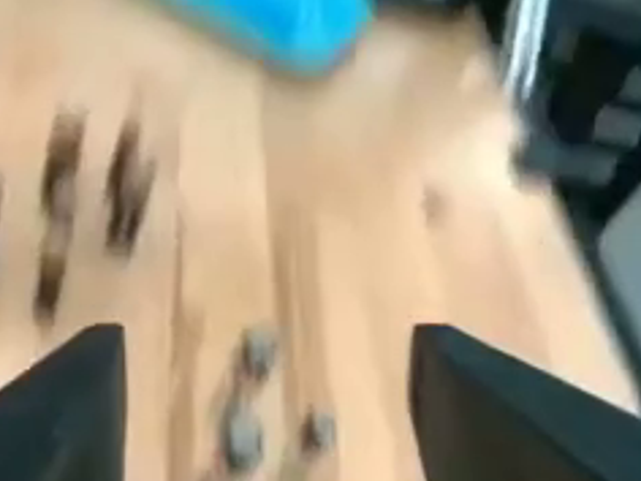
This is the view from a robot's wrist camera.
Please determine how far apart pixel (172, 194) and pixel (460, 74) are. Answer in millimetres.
Going straight from pixel (172, 194) to pixel (460, 74) covers 268 mm.
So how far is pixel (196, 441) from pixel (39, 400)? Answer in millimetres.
The vector from pixel (196, 441) to pixel (39, 400) has a length of 263 mm.
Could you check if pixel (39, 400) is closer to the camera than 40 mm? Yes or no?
no
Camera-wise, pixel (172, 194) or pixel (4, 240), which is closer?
Of pixel (172, 194) and pixel (4, 240), nearest the camera position is pixel (4, 240).
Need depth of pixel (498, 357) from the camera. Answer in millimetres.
From where the picture was taken, pixel (498, 357) is about 99 mm away.
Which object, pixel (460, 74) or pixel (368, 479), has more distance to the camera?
Depth comparison of pixel (460, 74) and pixel (368, 479): the farther is pixel (460, 74).
